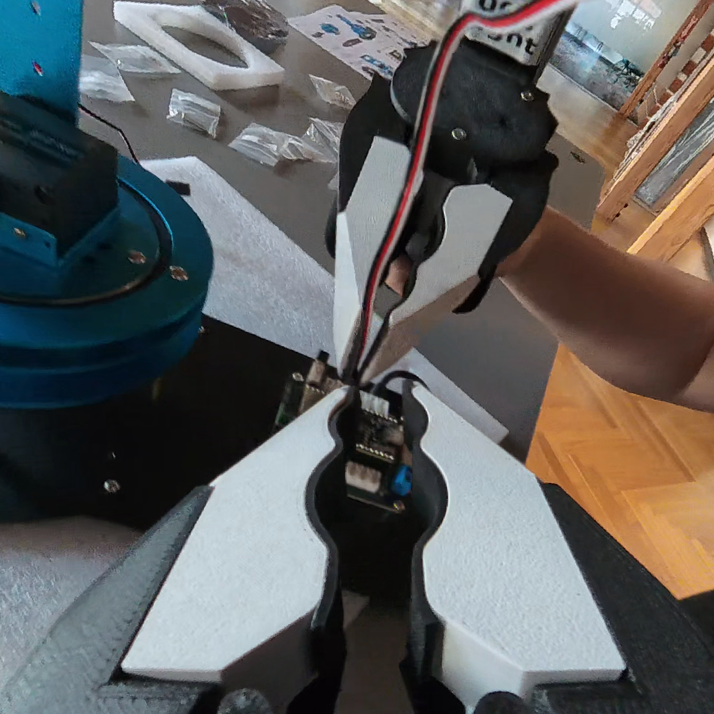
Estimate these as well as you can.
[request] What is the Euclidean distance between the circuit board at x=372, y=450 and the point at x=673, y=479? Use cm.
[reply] Best guess: 263.8 cm.
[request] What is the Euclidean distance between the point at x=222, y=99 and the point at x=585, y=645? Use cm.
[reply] Best guess: 55.0 cm.
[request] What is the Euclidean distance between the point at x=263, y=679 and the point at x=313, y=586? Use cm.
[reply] Best guess: 1.4 cm.
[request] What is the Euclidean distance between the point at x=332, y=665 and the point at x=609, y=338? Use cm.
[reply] Best guess: 29.6 cm.
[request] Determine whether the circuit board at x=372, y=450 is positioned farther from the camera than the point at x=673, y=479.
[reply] no
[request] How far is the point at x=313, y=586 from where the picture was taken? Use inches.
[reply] It's about 2.8 in away.
